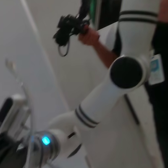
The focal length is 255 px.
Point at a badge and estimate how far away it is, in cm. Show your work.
Position in the image: (157, 68)
Edges: (156, 54), (156, 83)
Size in pixels = 83 - 54 = 29 px
True size: about 10.9 cm
Distance from the camera = focal length * true size / size in pixels = 255 * 10.9 / 29 = 95.8 cm
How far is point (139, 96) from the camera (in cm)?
183.0
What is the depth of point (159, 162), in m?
1.749
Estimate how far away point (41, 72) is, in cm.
86.8
